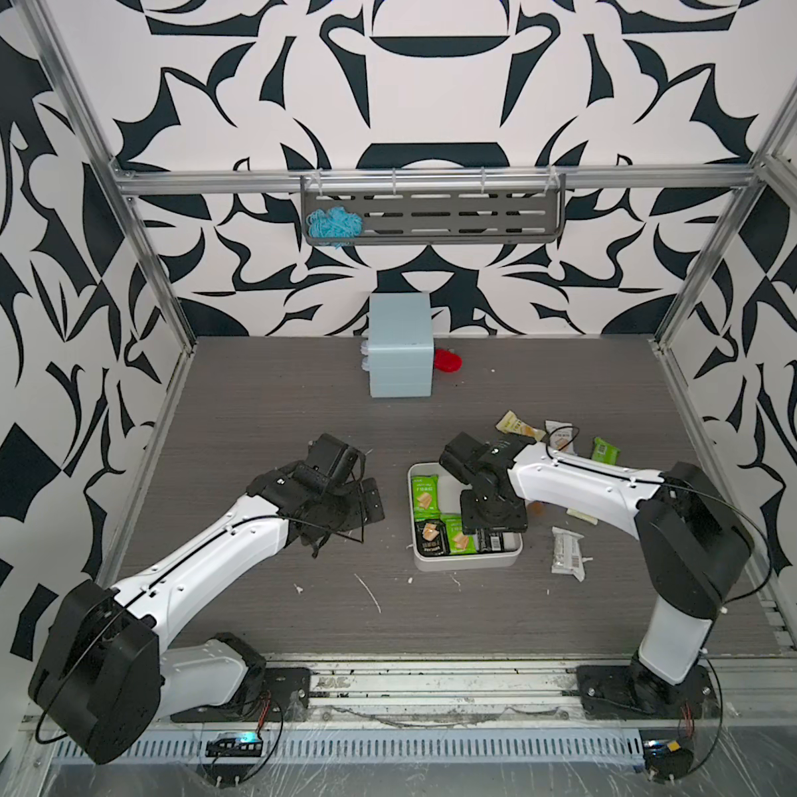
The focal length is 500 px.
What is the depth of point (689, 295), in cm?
114.3
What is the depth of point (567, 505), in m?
0.589
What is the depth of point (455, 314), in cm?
122.0
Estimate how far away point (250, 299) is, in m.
1.169
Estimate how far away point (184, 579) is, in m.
0.467
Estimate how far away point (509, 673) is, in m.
0.785
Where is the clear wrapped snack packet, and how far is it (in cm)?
(568, 560), 87.1 cm
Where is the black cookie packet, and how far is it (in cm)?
(431, 542), 87.3 cm
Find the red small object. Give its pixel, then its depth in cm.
(445, 361), 117.5 cm
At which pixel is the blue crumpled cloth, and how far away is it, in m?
(338, 225), 0.924 m
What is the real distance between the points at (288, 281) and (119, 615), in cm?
84.1
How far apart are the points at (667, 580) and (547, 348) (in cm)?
78.6
